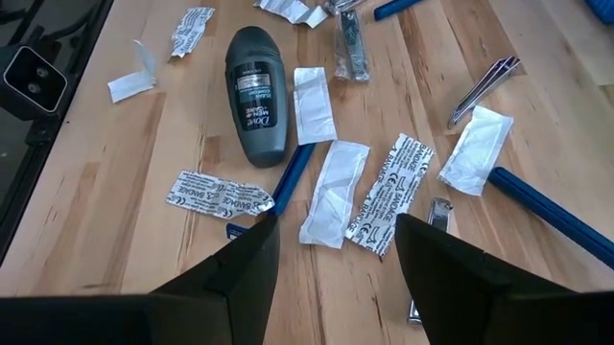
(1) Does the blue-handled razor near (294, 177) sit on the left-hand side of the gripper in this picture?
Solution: Yes.
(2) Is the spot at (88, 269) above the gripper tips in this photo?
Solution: No.
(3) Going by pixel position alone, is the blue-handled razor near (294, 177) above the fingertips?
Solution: Yes.
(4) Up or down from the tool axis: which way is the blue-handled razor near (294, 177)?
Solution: Down.
